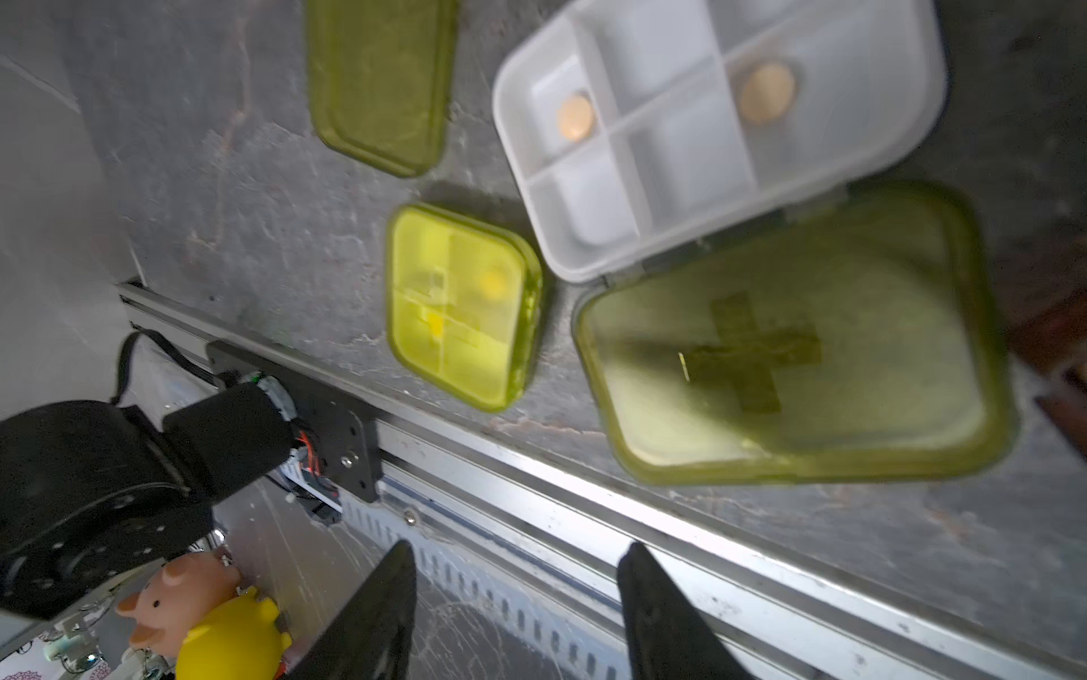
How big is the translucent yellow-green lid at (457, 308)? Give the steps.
True size ≈ 6.7 cm
Edge pixels: (443, 387), (474, 219)
Apparent size = sqrt((474 - 443)^2 + (387 - 219)^2) = 171 px
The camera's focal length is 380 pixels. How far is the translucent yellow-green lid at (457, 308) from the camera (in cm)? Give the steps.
Distance from the camera = focal length * true size / apparent size = 380 * 6.7 / 171 = 14.9 cm
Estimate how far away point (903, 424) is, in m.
0.101
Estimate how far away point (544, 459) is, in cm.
17.8
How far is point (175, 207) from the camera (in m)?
0.288
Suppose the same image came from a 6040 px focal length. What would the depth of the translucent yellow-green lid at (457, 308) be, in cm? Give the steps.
Distance from the camera = focal length * true size / apparent size = 6040 * 6.7 / 171 = 236.7 cm
